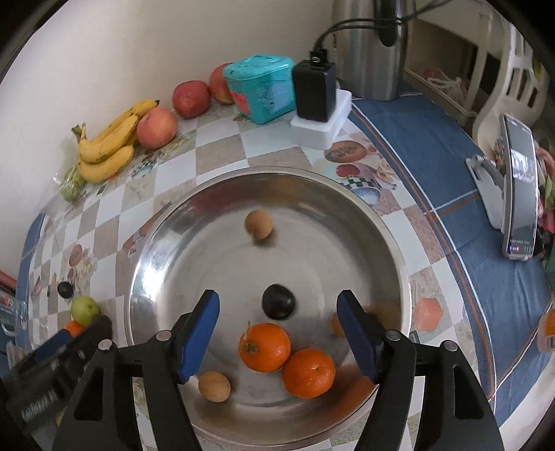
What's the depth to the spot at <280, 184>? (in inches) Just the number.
7.4

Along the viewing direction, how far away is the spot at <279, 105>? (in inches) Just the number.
9.9

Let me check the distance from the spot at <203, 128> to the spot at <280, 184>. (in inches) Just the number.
8.0

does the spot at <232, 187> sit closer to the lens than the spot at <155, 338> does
Nope

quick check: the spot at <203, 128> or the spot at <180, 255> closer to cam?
spot at <180, 255>

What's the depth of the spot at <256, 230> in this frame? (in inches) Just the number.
7.2

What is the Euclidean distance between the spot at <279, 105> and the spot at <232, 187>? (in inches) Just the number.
6.0

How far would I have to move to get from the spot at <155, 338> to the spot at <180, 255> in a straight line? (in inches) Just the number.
5.4

